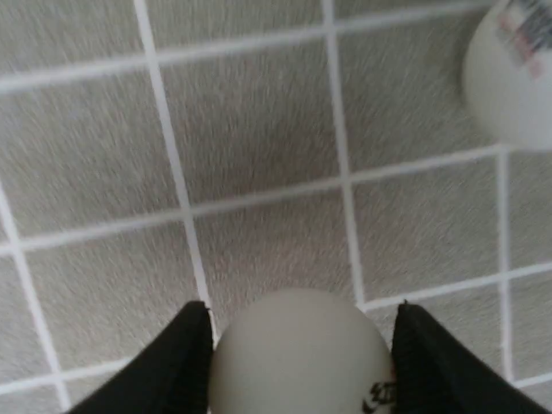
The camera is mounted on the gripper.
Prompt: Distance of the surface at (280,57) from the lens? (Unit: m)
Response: Depth: 0.137 m.

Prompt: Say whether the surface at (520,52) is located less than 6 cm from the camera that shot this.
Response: No

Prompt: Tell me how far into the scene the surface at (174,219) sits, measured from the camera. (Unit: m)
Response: Approximately 0.145 m.

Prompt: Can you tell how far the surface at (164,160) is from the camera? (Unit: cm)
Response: Somewhere near 14.1 cm.

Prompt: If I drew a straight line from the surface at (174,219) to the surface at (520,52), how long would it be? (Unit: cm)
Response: It's about 9.9 cm.

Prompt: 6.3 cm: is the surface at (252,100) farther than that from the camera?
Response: Yes

